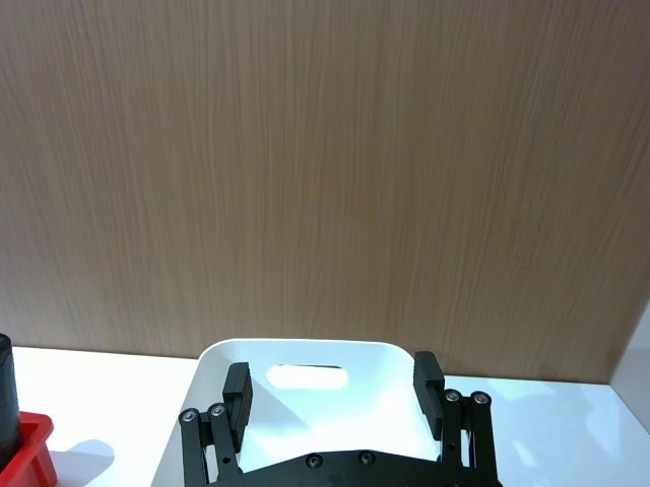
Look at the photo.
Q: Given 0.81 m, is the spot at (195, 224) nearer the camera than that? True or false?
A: true
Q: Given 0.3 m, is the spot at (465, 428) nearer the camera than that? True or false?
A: true
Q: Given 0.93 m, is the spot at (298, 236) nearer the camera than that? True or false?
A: true
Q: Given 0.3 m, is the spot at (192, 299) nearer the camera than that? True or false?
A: false
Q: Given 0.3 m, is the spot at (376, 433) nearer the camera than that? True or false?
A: false
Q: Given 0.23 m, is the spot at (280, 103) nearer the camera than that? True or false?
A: false
